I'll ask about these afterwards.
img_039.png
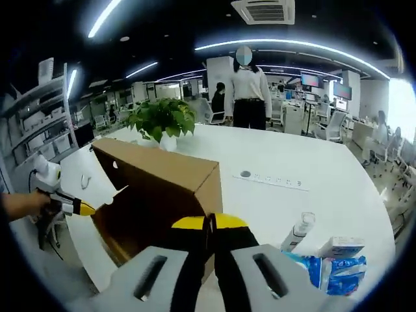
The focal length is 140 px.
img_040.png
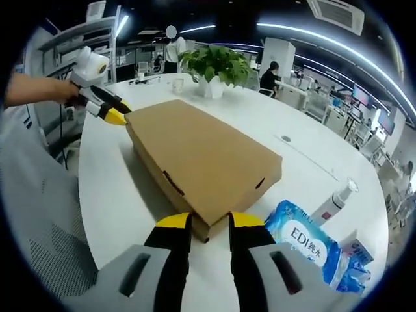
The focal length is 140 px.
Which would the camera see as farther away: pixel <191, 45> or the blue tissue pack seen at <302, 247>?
Pixel <191, 45>.
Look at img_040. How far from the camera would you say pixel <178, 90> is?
0.71 meters.
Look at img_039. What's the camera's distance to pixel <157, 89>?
5.26 meters.
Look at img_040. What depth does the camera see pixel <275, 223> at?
0.16 meters.
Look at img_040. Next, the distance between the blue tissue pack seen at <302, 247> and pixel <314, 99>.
3.17 meters.
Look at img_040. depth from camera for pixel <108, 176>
0.23 meters.
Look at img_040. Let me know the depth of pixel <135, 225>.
0.17 meters.
